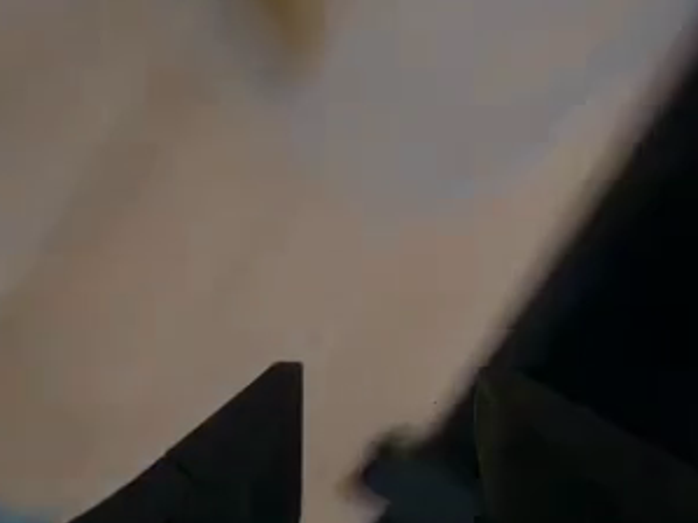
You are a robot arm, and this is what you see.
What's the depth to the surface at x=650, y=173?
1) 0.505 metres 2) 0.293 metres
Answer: 2) 0.293 metres
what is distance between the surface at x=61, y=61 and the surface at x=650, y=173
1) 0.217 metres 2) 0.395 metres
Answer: 1) 0.217 metres
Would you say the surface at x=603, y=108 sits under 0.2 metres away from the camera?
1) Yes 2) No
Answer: 2) No
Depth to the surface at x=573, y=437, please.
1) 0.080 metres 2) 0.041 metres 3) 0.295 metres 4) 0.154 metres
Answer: 1) 0.080 metres
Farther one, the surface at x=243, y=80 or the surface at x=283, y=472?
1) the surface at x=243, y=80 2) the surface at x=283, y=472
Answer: 1) the surface at x=243, y=80
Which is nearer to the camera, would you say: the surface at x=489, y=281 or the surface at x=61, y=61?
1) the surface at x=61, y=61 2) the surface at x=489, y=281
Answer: 1) the surface at x=61, y=61
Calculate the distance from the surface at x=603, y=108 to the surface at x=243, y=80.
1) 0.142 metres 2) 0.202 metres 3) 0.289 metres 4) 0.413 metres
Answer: 1) 0.142 metres
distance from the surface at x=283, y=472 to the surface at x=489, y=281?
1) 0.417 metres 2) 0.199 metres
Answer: 2) 0.199 metres
